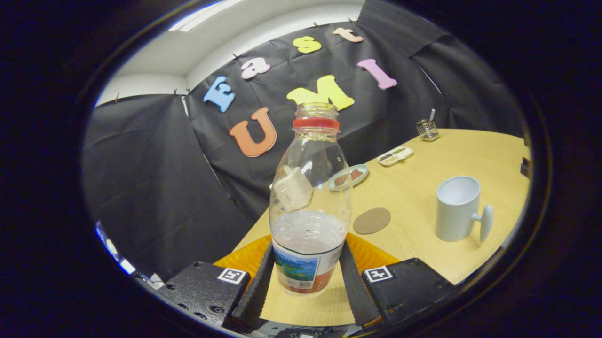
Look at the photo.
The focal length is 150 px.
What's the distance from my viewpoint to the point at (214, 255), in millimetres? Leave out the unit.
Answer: 704
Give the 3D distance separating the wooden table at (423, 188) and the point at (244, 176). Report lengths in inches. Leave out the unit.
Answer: 37.7
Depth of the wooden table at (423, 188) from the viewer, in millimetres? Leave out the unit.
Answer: 305
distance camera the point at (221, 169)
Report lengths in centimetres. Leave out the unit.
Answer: 95.7
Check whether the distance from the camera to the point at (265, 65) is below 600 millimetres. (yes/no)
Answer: no
